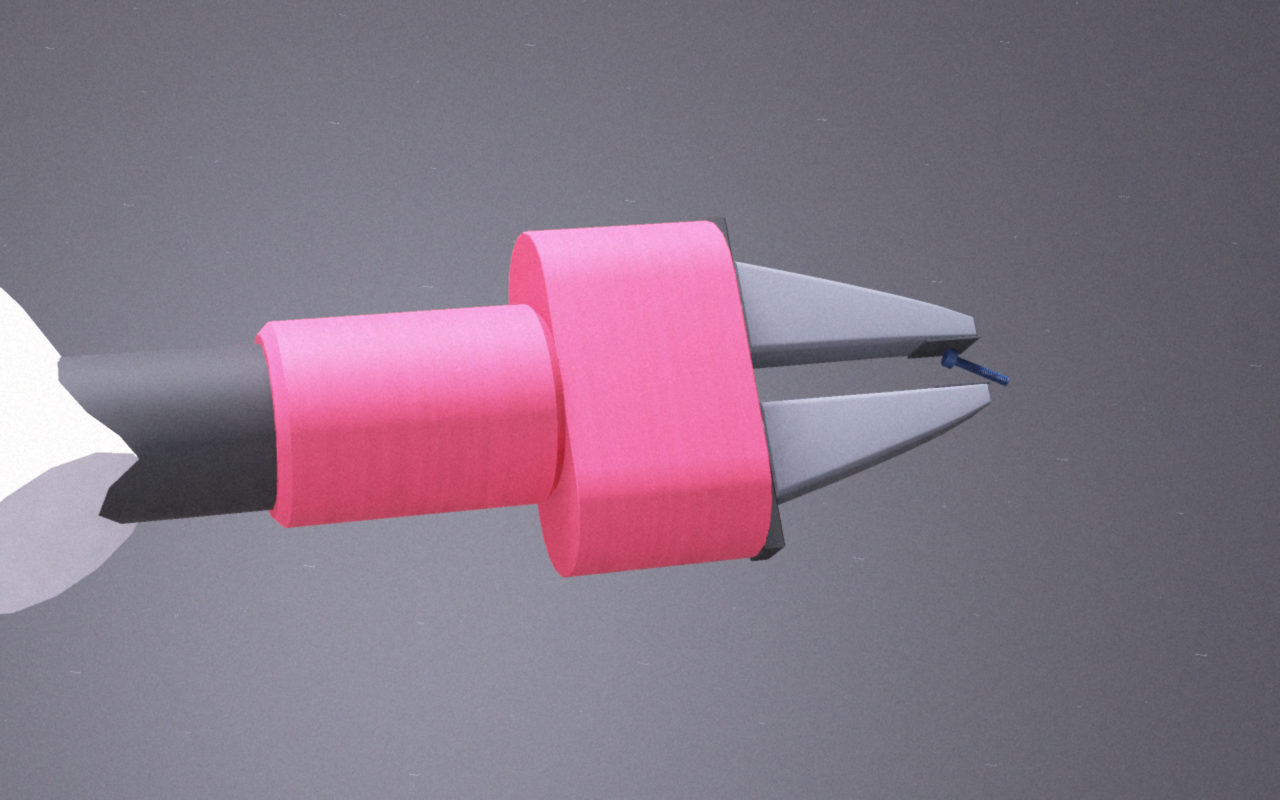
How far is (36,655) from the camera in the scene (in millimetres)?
1493

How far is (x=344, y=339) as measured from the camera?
0.56 meters

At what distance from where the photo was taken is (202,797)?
4.741ft

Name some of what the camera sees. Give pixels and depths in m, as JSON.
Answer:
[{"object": "bolt", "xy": [953, 360], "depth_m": 0.621}]

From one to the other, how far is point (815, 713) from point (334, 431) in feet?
3.23

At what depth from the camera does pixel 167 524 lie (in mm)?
1546

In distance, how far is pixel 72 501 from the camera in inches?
20.87

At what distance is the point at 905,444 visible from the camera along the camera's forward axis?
0.60 metres

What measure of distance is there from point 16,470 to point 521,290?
6.02 inches

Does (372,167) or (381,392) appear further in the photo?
(372,167)

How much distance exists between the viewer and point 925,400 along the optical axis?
60.8cm

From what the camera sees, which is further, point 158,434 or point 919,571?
point 919,571

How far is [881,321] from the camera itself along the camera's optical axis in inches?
24.09

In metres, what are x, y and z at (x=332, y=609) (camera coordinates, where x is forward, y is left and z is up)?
(1.515, 0.217, -0.148)

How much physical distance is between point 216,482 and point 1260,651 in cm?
112.3

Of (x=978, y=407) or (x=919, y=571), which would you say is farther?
(x=919, y=571)

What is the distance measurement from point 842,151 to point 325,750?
633 millimetres

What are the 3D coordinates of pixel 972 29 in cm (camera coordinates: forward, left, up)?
(178.9, -27.7, 30.8)
